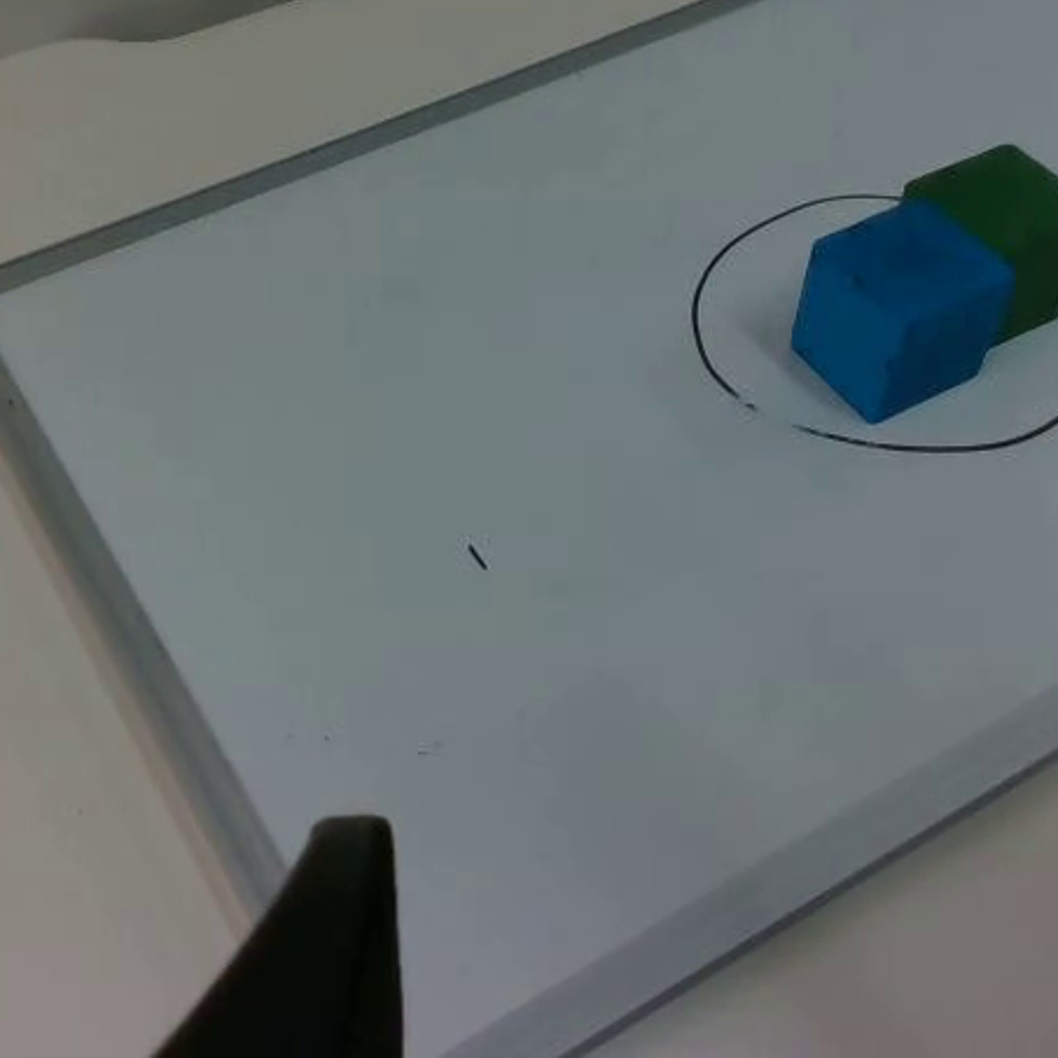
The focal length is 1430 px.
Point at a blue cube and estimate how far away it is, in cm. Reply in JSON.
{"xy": [902, 304], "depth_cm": 48.3}
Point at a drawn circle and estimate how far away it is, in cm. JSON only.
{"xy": [1038, 379], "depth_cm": 52.6}
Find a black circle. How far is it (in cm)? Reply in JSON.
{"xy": [820, 433], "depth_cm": 51.5}
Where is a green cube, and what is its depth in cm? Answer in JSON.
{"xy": [1003, 195], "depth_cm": 51.5}
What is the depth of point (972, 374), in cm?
52.2
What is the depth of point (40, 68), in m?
0.704
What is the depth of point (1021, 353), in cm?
53.5
